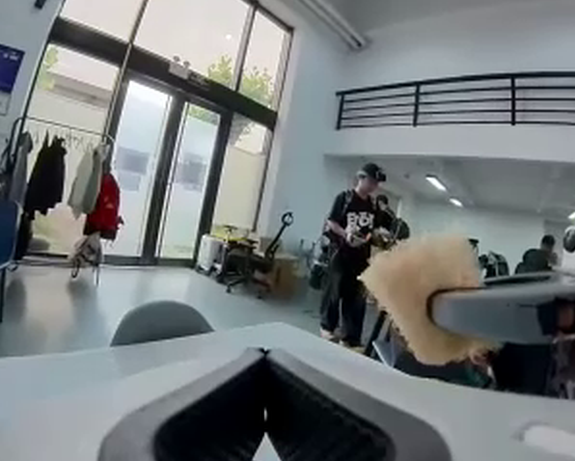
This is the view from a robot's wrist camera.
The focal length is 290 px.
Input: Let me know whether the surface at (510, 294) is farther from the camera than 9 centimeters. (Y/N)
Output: Y
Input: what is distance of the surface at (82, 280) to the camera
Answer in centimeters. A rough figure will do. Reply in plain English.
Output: Along the camera's viewing axis, the surface at (82, 280) is 258 centimeters out.
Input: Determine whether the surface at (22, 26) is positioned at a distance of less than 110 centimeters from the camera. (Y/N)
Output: N
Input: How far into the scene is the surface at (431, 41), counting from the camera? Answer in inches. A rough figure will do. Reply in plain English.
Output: The estimated depth of the surface at (431, 41) from the camera is 149 inches.
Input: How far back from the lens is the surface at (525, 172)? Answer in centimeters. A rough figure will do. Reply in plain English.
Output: Relative to the camera, the surface at (525, 172) sits at a depth of 332 centimeters.
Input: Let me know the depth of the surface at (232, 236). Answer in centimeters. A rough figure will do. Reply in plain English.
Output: The depth of the surface at (232, 236) is 391 centimeters.
